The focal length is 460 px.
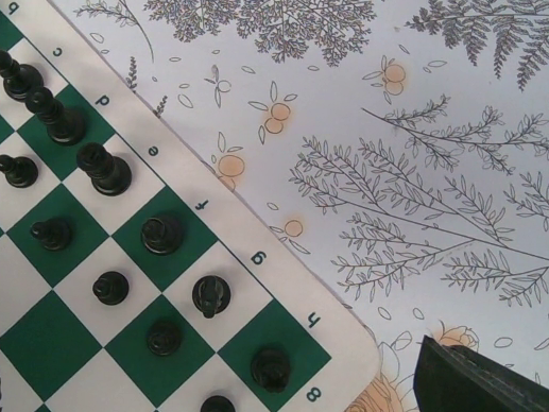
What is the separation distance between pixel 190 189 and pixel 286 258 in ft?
0.185

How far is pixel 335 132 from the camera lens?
23.3 cm

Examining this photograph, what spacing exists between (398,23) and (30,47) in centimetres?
19.2

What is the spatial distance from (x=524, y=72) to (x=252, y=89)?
13.6cm

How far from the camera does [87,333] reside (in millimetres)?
202

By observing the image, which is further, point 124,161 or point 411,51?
point 411,51

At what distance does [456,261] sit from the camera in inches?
8.97

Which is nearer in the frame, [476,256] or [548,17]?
[476,256]

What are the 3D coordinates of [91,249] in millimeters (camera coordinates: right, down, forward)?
(-88, 21, 209)

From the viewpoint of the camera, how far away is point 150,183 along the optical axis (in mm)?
218

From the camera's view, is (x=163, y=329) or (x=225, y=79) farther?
(x=225, y=79)

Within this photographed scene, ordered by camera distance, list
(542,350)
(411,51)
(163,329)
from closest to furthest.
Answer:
(163,329)
(542,350)
(411,51)

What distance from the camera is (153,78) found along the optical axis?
22.9 centimetres

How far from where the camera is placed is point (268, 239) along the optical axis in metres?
0.219

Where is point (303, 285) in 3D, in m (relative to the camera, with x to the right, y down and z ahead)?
(0.013, 0.037, 0.217)

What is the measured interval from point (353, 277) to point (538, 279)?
86mm

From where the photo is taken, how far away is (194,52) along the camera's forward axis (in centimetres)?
23.3

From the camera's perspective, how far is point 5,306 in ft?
0.655

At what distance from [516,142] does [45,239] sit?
231 mm

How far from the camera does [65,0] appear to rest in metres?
0.231

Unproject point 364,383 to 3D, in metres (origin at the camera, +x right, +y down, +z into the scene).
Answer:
(0.040, 0.081, 0.212)

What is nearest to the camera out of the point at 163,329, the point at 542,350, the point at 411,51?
the point at 163,329

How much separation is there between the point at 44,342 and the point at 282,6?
8.13 inches
